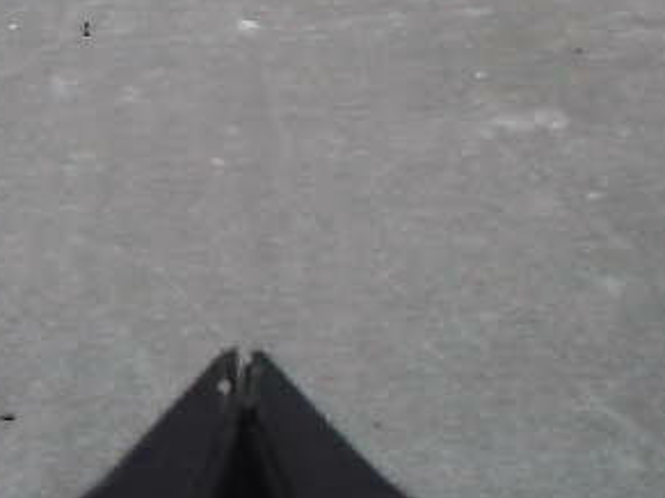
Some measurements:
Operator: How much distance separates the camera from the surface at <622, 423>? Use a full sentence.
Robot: The distance from the camera to the surface at <622, 423> is 30.3 centimetres.
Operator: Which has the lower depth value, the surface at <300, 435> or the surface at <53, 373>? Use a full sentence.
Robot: The nearer to the camera, of the surface at <300, 435> and the surface at <53, 373>, is the surface at <300, 435>.
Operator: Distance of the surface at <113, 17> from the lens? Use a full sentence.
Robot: The distance between the lens and the surface at <113, 17> is 48.0 centimetres.
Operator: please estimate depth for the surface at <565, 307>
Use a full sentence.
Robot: Seen from the camera, the surface at <565, 307> lies at a depth of 34.2 centimetres.
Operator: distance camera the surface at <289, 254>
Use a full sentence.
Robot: Looking through the camera, the surface at <289, 254> is about 34.7 centimetres away.
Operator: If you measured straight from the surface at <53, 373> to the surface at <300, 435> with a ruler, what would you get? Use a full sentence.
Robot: The distance separating the surface at <53, 373> and the surface at <300, 435> is roughly 20.0 centimetres.
